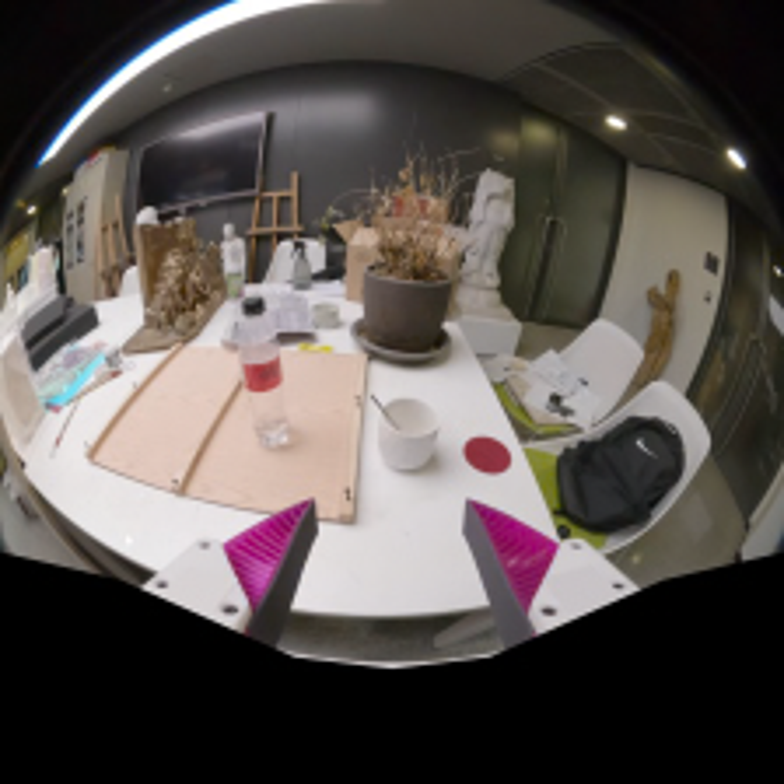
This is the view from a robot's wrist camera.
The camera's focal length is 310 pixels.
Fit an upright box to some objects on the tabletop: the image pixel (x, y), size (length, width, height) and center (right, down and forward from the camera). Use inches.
white cup: [407, 442]; [3.8, 3.4, 3.5]; [1.0, 2.8, 18.8] in

